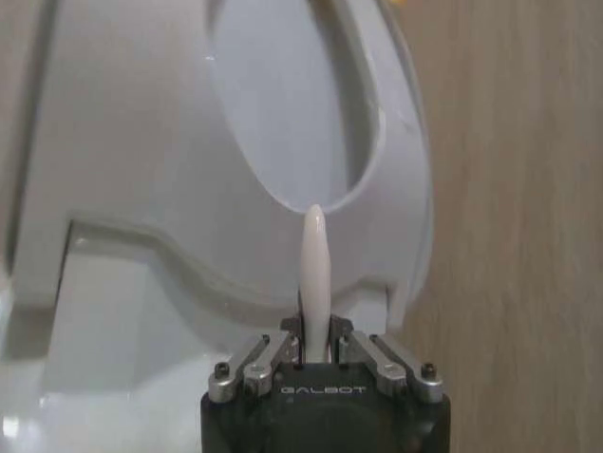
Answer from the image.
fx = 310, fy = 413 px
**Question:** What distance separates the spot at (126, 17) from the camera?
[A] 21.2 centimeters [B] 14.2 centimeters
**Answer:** A

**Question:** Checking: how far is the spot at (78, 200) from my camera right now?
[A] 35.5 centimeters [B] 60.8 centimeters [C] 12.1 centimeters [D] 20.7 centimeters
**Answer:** D

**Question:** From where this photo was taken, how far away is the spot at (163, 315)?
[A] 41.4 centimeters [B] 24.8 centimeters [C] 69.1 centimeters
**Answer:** B

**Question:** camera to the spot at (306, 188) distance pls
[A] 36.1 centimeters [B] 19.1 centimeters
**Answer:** A

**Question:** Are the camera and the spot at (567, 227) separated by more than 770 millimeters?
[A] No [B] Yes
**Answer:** A

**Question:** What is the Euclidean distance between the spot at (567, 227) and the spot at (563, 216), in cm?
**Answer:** 1.6 centimeters

